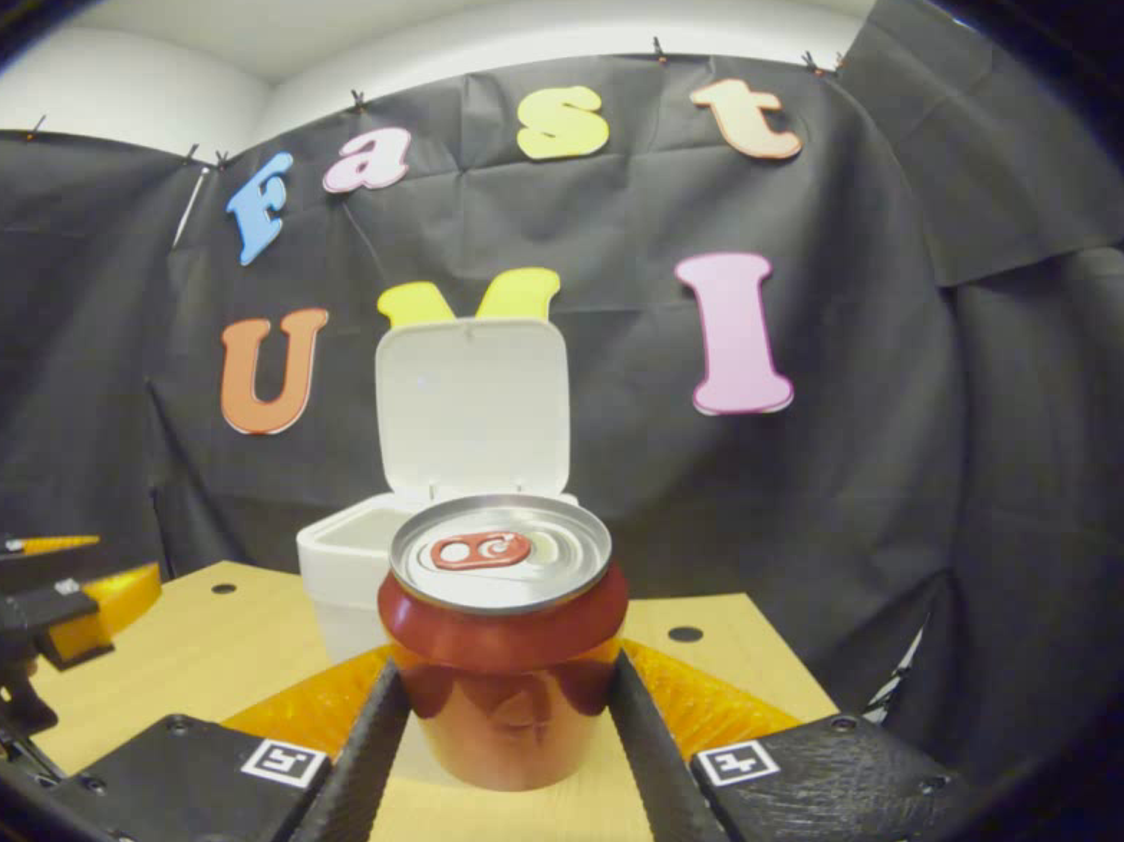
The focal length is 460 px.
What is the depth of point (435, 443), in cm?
47.4
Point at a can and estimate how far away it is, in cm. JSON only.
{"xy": [500, 598], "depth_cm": 9.3}
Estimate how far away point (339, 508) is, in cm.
87.1
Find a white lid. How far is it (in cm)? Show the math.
Location: (474, 369)
Edges: (378, 412), (569, 403)
Apparent span = sqrt((569 - 378)**2 + (412 - 403)**2) = 191 px
Physical span ~ 19.9 cm
Distance = focal length * physical span / apparent span = 460 * 19.9 / 191 = 47.9 cm
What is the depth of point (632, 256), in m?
0.732
